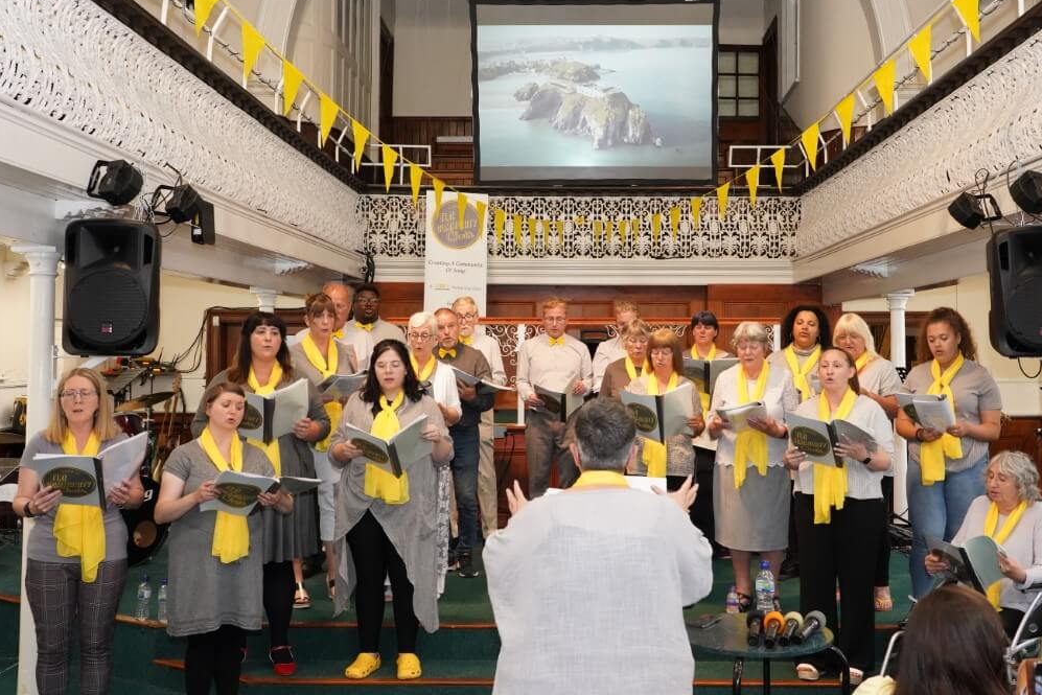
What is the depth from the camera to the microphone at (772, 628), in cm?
377.1
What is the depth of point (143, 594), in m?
5.430
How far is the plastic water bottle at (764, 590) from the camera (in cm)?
441.0
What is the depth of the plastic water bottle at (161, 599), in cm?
541.4
